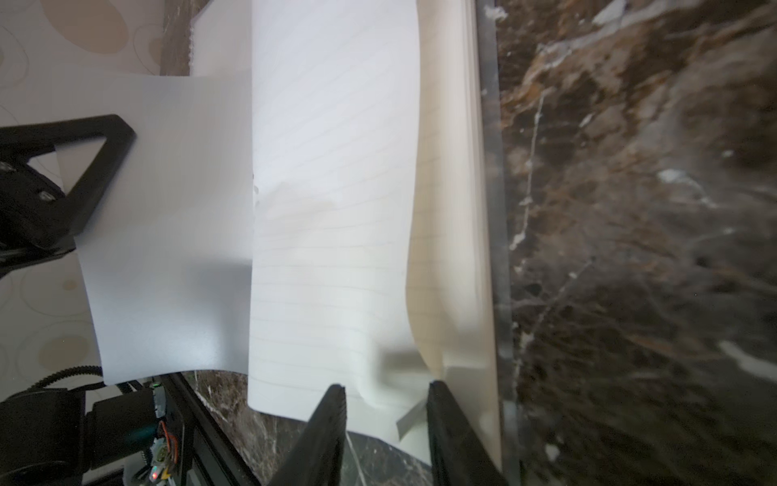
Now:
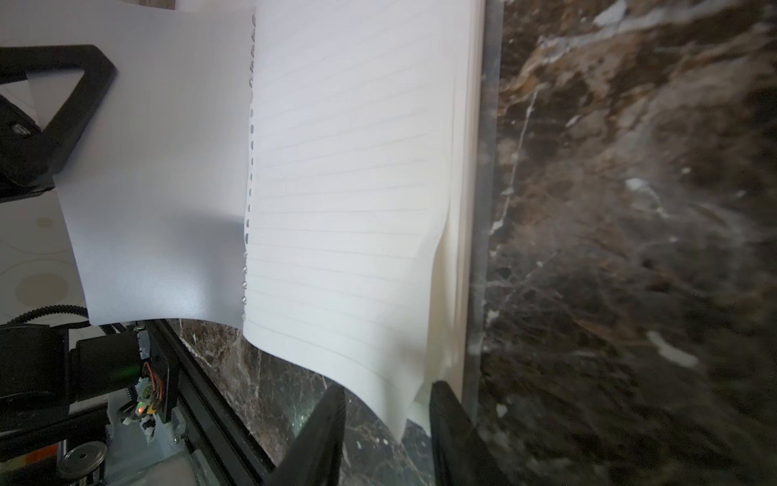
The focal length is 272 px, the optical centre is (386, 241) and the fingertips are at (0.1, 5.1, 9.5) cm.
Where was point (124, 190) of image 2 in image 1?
[137, 244]
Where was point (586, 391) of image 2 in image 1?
[655, 422]
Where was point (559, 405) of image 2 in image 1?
[623, 441]
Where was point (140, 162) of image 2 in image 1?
[153, 215]
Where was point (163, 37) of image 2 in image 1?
[177, 101]
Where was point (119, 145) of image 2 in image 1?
[134, 201]
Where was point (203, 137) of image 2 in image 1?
[213, 187]
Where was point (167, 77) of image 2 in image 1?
[179, 136]
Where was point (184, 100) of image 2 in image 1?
[195, 155]
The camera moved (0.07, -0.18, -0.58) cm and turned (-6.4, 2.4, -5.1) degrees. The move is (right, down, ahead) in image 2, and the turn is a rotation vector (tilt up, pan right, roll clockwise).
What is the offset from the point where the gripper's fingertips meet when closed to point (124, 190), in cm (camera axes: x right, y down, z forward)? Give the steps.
Same point in image 1: (137, 244)
Lens distortion: small
Without the rotation = (137, 244) rotated by (6.4, -2.4, 5.1) degrees = (115, 189)
Disparity in x = 115 - 124 = -9 px, too small to triangulate
Depth ≈ 18.7 cm
Right of the camera ≈ -18.2 cm
Down from the camera ≈ -3.3 cm
Offset = (right, down, depth) - fingertips = (-18.2, -3.3, 18.7) - (0.1, 5.1, 9.5) = (-18.3, -8.4, 9.2) cm
Between the fingers? no
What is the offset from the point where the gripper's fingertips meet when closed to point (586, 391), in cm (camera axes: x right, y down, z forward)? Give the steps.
Same point in image 1: (655, 422)
Lens distortion: small, but non-square pixels can throw off triangulation
Depth ≈ 7.8 cm
Right of the camera ≈ 5.8 cm
Down from the camera ≈ 4.0 cm
Offset = (right, down, depth) - fingertips = (5.8, 4.0, 7.8) - (0.1, 5.1, 9.5) = (5.7, -1.1, -1.7) cm
Between the fingers? no
